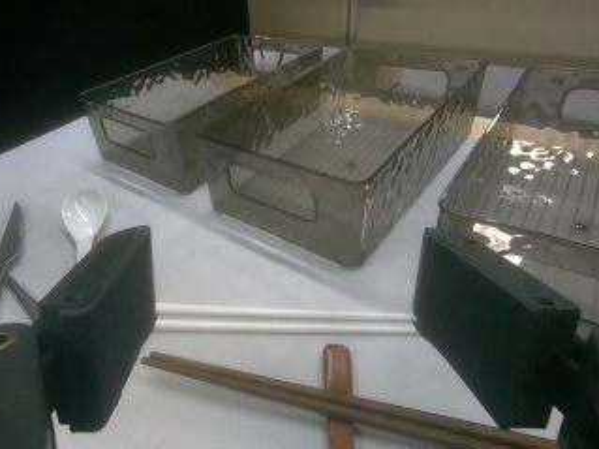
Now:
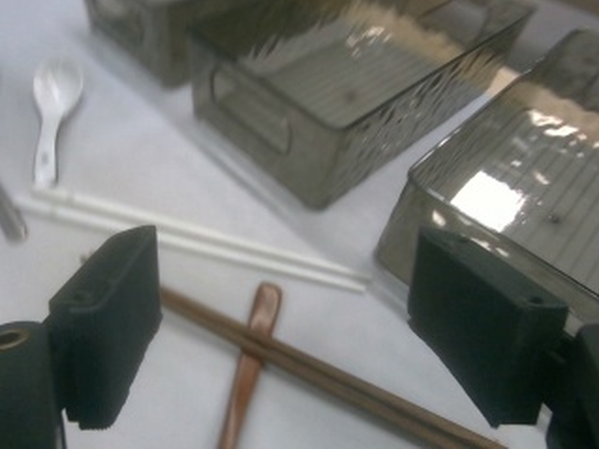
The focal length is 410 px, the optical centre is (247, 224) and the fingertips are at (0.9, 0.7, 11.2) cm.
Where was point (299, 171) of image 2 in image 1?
[330, 234]
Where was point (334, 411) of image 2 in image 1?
out of view
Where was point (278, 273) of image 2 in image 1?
[338, 334]
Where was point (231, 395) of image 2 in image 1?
out of view
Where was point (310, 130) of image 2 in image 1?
[334, 191]
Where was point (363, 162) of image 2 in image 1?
[386, 213]
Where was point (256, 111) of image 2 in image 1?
[276, 189]
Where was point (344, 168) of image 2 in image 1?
[371, 221]
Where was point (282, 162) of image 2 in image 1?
[311, 229]
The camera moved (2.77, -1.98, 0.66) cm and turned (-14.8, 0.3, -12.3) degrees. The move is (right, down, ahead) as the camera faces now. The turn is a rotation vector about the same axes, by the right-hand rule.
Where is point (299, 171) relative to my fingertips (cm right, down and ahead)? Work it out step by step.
In image 1: (330, 234)
Lens distortion: small
Without the rotation = (330, 234) rotated by (14.8, -0.3, 12.3) degrees = (337, 145)
Shift in x = 337 - 299 = 38 px
Pixels from centre = 337 - 247 = 90 px
Depth = (focal length * move right - pixels from centre * move ahead) / shift = (410 * 2.77 - 90 * 0.66) / 38 = (1135.7 - 59.4) / 38 = 1076.3 / 38 = 28.3 cm
Right of the camera = (x - centre x) * depth / focal length = (299 - 247) * 28.3 / 410 = 3.6 cm
Down from the camera = (y - centre y) * depth / focal length = (171 - 224) * 28.3 / 410 = -3.7 cm
From the fingertips = (right, down, depth) - fingertips = (3.6, -3.7, 28.3) - (0.9, 0.7, 11.2) = (2.7, -4.4, 17.1) cm
Between the fingers? no
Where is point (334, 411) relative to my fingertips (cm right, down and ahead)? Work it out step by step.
In image 1: out of view, so can't triangulate
Estimated depth: about 21.4 cm
Right of the camera: about 4.6 cm
Down from the camera: about 9.9 cm
From the fingertips = (right, down, depth) - fingertips = (4.6, 9.9, 21.4) - (0.9, 0.7, 11.2) = (3.7, 9.2, 10.2) cm
Between the fingers? no
